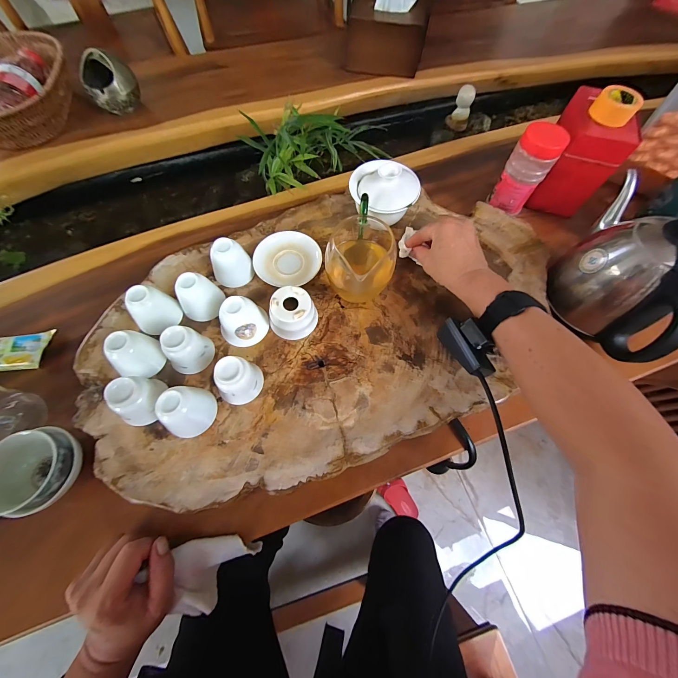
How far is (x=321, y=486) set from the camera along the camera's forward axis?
1.112 ft

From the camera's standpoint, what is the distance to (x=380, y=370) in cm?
34.8

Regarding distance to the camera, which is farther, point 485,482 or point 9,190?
point 485,482

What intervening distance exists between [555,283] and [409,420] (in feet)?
0.995

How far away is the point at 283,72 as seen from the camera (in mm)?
647

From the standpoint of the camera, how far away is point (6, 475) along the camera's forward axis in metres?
0.295

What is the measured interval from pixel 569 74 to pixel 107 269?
3.807 feet

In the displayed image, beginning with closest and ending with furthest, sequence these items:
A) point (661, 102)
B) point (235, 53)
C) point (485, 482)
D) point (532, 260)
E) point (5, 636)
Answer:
point (5, 636) < point (532, 260) < point (661, 102) < point (235, 53) < point (485, 482)

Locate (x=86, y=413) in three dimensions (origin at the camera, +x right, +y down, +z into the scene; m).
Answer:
(-0.279, 0.082, 0.314)

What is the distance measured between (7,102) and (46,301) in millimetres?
361

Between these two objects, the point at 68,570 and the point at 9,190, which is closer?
the point at 68,570

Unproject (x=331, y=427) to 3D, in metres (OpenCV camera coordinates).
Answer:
(-0.008, 0.099, 0.317)

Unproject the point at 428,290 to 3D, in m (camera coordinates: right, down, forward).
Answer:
(0.124, -0.067, 0.394)

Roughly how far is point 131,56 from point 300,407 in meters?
1.777

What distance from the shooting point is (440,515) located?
0.931 metres

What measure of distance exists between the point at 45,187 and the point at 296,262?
0.578m

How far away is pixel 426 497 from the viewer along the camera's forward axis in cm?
94.8

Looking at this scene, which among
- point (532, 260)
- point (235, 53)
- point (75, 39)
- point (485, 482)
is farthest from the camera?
point (75, 39)

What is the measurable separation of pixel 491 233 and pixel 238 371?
412 mm

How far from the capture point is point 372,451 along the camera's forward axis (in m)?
0.302

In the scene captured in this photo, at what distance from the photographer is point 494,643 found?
0.454 m

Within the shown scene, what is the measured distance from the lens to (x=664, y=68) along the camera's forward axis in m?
0.750

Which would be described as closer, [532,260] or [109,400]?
[109,400]
